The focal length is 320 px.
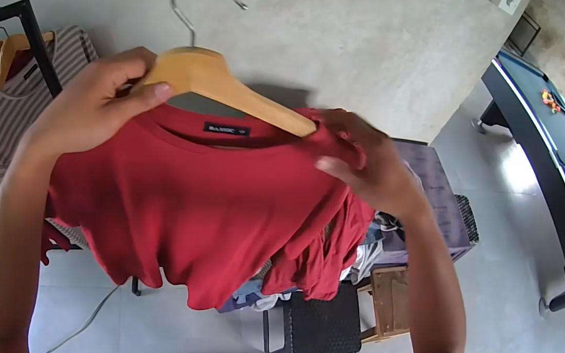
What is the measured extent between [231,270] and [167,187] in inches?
12.24

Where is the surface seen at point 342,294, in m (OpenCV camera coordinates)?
(0.228, 0.416, 1.080)

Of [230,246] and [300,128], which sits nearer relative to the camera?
[300,128]

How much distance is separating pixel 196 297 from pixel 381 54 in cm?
93.1

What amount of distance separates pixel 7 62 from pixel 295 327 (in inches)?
44.67

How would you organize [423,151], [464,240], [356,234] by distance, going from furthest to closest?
[423,151] → [464,240] → [356,234]

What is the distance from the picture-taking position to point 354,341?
1.018 m

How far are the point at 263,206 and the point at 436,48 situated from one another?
901 millimetres

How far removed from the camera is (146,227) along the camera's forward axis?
0.495m

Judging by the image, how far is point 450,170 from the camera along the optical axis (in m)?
2.243

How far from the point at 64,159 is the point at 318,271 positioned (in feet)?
2.085

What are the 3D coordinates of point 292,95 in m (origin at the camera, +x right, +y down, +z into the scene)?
(0.039, -0.284, 1.099)

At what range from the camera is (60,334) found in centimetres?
106.6

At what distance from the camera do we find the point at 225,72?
0.261 metres

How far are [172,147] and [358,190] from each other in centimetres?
21.0

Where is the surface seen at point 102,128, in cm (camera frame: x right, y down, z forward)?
(-14.3, -4.3, 22.7)

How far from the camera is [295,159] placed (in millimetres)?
388

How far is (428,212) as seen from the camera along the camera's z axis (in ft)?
1.077

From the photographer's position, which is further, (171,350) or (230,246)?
(171,350)

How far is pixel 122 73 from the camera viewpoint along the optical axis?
0.778ft

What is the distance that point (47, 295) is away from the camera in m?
1.153

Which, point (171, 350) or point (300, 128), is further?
point (171, 350)

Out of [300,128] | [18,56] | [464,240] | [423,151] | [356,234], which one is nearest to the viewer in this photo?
[300,128]
